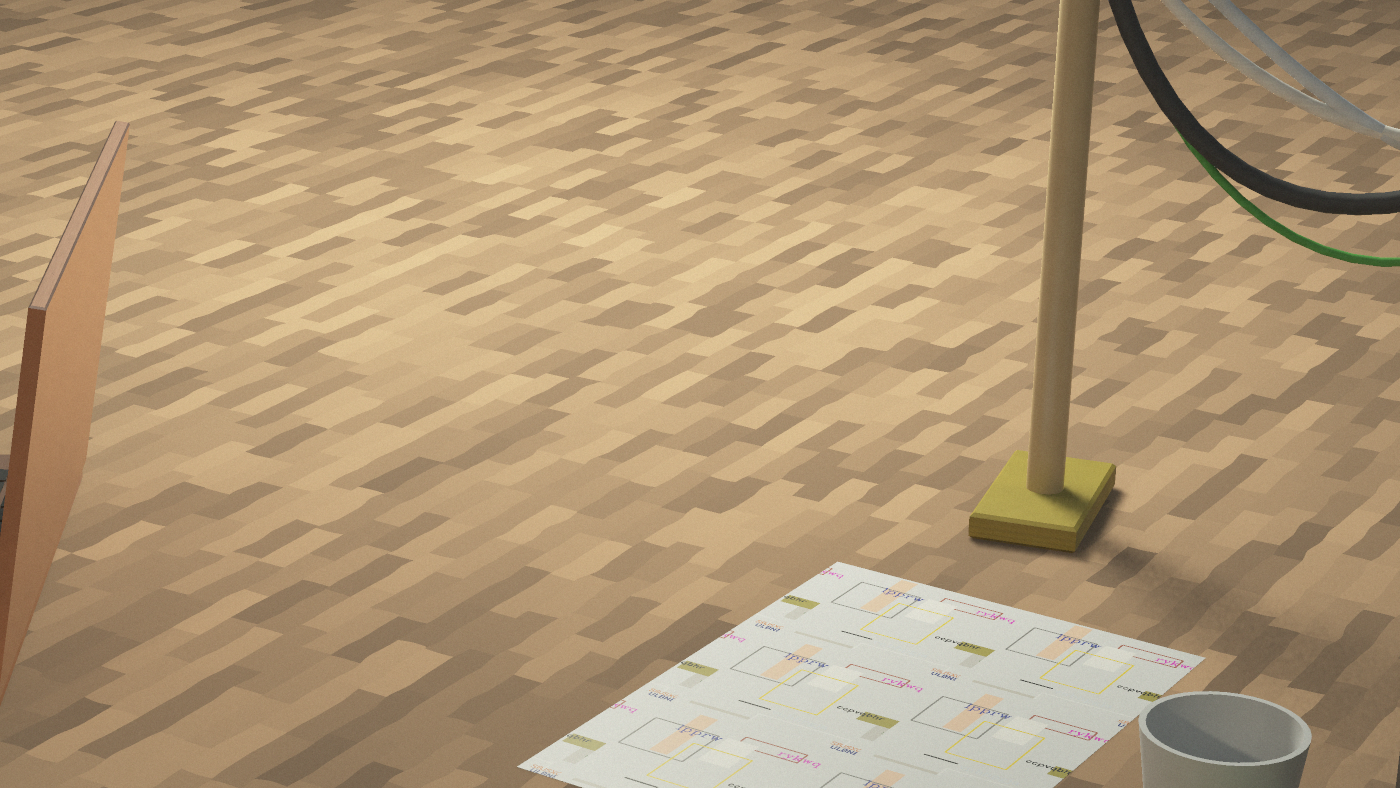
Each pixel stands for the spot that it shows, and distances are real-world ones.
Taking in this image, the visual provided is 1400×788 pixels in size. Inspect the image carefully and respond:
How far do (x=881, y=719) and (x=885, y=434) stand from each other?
38.9 cm

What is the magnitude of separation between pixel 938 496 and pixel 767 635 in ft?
0.726

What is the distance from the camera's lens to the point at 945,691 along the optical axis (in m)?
1.551

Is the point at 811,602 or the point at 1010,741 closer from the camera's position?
the point at 1010,741

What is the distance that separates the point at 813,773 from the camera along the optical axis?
1.463m

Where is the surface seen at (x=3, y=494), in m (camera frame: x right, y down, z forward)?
(-0.373, 0.054, 1.721)

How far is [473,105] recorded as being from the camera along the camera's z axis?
2567 millimetres

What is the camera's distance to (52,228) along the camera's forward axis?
2.218m

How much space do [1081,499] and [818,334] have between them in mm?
341

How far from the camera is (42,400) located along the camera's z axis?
4.819 ft

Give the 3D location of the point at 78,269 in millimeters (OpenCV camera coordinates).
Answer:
(-299, -60, 1548)

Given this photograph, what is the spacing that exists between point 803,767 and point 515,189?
950 mm

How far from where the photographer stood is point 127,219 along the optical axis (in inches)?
88.33

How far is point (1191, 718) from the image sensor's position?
1.376 meters

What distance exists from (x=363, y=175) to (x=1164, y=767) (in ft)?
3.845

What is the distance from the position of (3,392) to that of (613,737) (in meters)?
0.579

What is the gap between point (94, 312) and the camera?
1.681 metres

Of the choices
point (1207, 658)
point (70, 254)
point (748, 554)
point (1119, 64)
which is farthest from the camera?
point (1119, 64)

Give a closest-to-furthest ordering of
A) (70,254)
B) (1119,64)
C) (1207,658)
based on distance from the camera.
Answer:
(70,254) → (1207,658) → (1119,64)

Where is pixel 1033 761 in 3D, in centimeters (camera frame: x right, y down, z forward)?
(15.4, 16.9, 148.2)

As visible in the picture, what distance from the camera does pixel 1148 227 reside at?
2.303 meters

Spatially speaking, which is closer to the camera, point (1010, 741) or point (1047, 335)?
point (1010, 741)

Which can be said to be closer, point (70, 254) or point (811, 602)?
point (70, 254)
